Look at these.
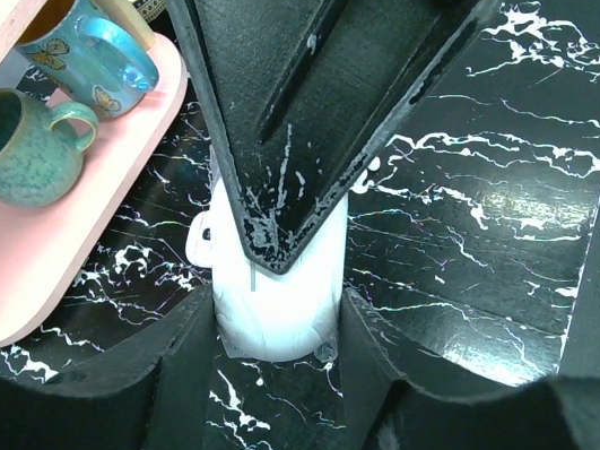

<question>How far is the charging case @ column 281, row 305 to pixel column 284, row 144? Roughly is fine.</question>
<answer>Straight line: 5 cm.</answer>
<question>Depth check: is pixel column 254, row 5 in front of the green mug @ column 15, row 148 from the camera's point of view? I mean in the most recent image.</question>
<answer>yes</answer>
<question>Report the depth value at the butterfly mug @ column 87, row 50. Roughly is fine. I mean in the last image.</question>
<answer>Depth: 40 cm.</answer>
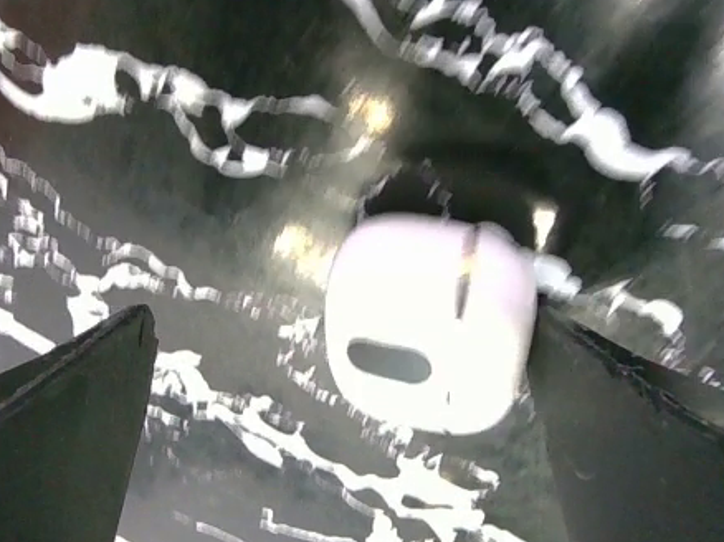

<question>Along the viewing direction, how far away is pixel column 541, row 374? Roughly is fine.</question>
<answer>The camera is 14 cm from pixel column 541, row 374.</answer>
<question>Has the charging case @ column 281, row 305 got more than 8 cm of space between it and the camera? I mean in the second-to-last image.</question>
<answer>yes</answer>
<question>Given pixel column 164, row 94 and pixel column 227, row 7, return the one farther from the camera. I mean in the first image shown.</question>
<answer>Pixel column 164, row 94 is further away.</answer>
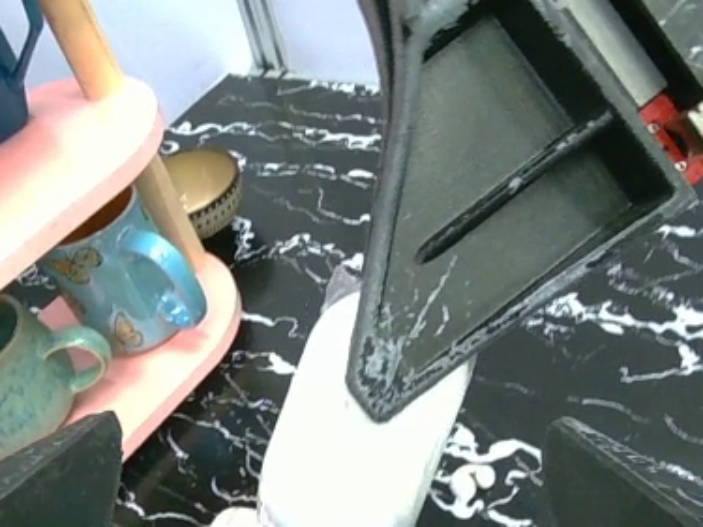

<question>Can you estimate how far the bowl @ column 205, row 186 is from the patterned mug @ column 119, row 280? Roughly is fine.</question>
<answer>Close to 18 cm.</answer>
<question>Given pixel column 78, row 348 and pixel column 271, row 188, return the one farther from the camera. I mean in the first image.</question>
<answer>Farther: pixel column 78, row 348</answer>
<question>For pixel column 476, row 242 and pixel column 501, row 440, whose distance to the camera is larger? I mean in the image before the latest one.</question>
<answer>Pixel column 501, row 440, I'd say.</answer>
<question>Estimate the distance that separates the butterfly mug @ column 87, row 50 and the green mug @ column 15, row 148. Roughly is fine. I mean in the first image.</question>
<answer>Around 11 cm, point to point.</answer>
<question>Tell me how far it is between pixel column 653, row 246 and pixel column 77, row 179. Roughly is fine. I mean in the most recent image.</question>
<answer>They're about 42 cm apart.</answer>
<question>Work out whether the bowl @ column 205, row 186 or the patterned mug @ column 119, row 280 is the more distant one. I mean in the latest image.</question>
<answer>The bowl, I'd say.</answer>
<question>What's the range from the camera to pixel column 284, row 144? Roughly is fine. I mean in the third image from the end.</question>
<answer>Around 11 cm.</answer>
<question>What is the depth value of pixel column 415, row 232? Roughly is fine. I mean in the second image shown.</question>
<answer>That's 13 cm.</answer>
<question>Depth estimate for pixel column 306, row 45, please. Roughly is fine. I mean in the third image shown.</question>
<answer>Approximately 96 cm.</answer>
